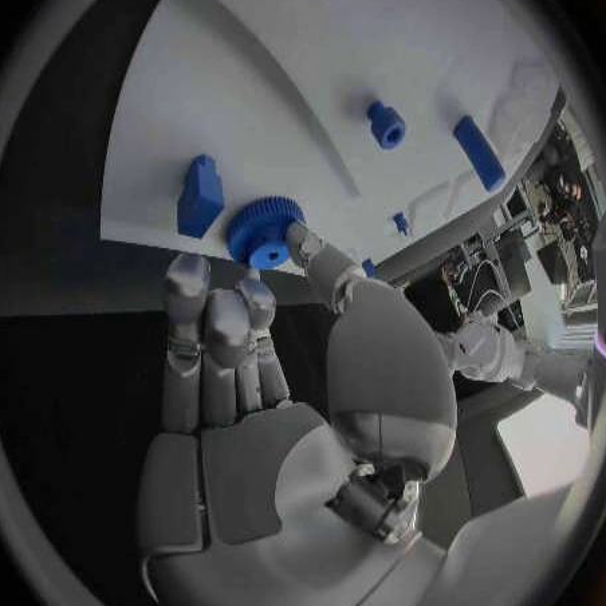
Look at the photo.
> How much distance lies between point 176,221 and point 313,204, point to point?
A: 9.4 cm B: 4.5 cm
A
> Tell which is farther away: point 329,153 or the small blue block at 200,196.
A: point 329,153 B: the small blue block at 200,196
A
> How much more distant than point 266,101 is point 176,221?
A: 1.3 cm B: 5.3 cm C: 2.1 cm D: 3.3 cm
D
